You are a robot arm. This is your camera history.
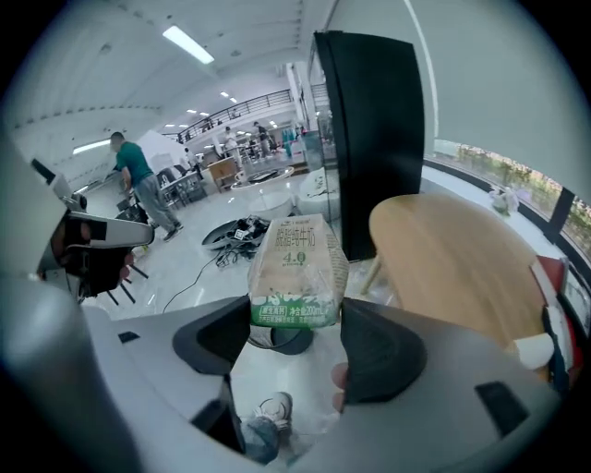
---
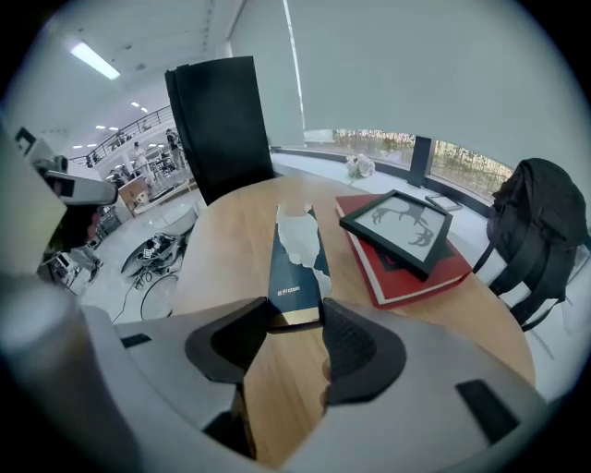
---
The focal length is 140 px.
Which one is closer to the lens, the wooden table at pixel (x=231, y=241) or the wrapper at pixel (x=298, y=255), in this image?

wrapper

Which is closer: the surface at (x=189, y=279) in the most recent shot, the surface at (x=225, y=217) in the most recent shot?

surface at (x=189, y=279) in the most recent shot

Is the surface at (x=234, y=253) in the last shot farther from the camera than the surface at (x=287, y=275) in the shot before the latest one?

Yes

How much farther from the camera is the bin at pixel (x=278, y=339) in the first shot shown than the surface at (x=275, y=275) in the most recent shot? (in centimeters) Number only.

41.4

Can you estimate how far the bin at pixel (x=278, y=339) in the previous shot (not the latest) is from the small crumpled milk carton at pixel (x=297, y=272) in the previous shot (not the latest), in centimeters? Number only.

60.9

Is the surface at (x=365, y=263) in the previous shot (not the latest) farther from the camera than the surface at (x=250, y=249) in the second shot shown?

Yes

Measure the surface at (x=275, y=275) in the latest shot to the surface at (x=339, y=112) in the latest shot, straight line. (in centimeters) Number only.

94.6

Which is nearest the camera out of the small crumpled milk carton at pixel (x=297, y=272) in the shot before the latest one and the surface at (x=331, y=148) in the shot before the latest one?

small crumpled milk carton at pixel (x=297, y=272) in the shot before the latest one

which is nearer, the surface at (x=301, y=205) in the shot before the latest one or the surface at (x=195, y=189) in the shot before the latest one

surface at (x=301, y=205) in the shot before the latest one

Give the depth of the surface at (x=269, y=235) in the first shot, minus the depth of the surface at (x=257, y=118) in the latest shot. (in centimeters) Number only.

-41.8

